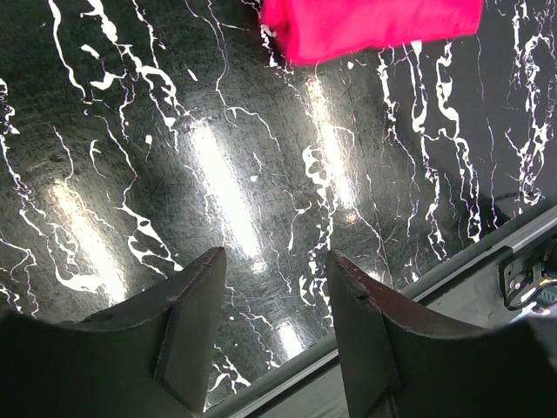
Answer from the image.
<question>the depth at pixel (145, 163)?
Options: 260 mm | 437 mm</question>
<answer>260 mm</answer>
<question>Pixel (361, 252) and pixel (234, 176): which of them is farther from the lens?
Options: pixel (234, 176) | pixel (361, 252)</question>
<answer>pixel (361, 252)</answer>
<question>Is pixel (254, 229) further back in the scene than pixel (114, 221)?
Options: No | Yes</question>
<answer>Yes</answer>
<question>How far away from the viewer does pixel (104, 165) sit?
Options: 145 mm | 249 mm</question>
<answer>249 mm</answer>
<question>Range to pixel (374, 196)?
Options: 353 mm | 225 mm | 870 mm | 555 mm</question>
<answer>353 mm</answer>
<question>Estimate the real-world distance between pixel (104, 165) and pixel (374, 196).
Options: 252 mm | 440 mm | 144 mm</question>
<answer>252 mm</answer>
